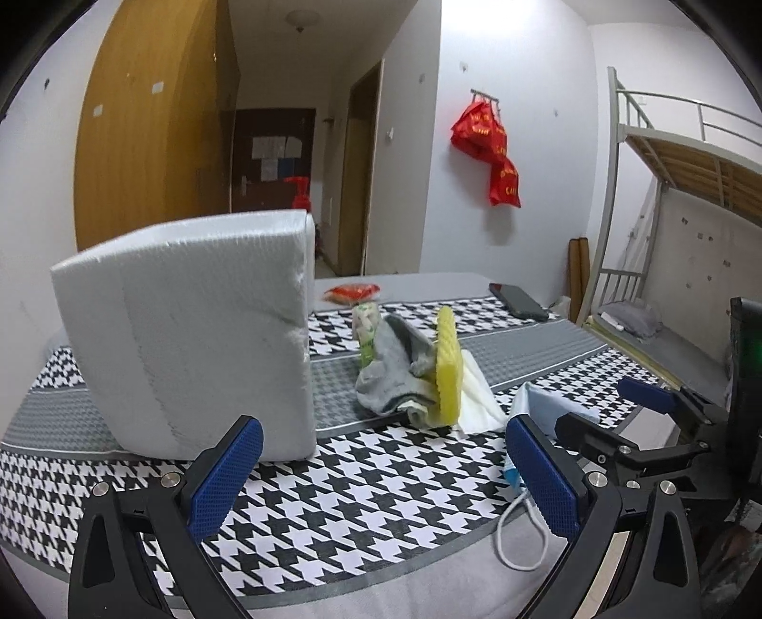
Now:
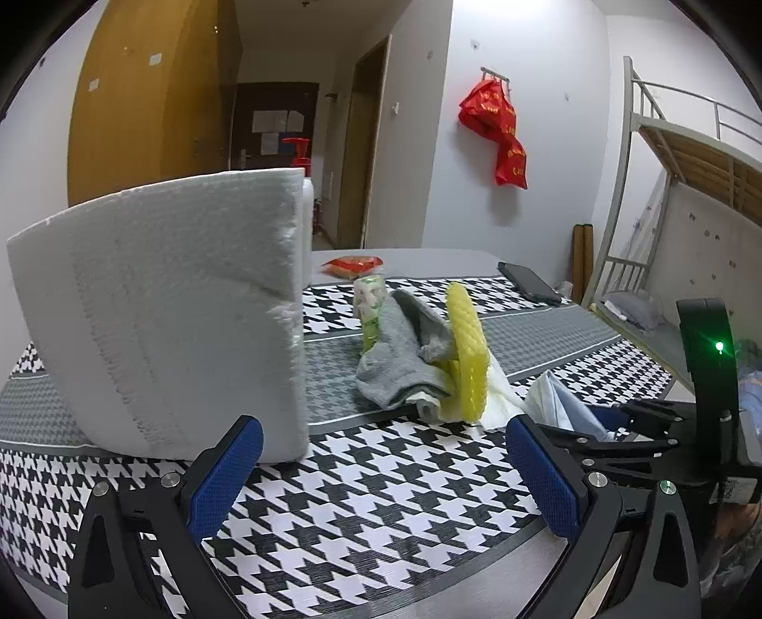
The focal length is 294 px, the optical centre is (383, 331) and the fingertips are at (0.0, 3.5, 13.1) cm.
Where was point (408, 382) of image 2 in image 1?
[398, 392]
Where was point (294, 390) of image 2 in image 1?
[305, 398]
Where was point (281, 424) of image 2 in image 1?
[293, 428]
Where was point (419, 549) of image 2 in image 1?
[409, 529]
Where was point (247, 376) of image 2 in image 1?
[268, 386]
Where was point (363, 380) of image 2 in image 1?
[361, 392]
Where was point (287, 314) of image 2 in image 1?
[299, 336]
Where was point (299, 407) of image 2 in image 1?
[309, 413]
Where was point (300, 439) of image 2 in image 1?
[309, 440]
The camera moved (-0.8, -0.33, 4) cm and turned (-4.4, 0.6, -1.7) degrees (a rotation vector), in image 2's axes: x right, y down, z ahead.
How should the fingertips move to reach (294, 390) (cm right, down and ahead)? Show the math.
In image 1: (305, 398)
Lens distortion: small
Without the rotation = (305, 398) rotated by (4.4, -0.6, 1.7) degrees = (301, 372)
Shift in y = 372 − 390 = -18 px
Pixels from centre = 372 − 331 = 41 px
Depth = (focal length × move down − pixels from centre × move ahead) / shift = (294 × (-0.33) − 41 × 4) / (-18) = (-97.02 − 164) / (-18) = -261.02 / (-18) = 14.5 cm
Right of the camera ≈ -4.6 cm
Down from the camera ≈ 3.0 cm
Offset = (right, down, depth) − fingertips = (-4.6, 3.0, 14.5) − (0.0, 3.5, 13.1) = (-4.6, -0.5, 1.4) cm
Between the fingers? no
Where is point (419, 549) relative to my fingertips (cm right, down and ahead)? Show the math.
In image 1: (409, 529)
Lens distortion: too large to triangulate
Depth by eye ≈ 12.8 cm
Right of the camera ≈ 2.0 cm
Down from the camera ≈ 12.0 cm
Offset = (right, down, depth) − fingertips = (2.0, 12.0, 12.8) − (0.0, 3.5, 13.1) = (2.0, 8.5, -0.3) cm
Between the fingers? no
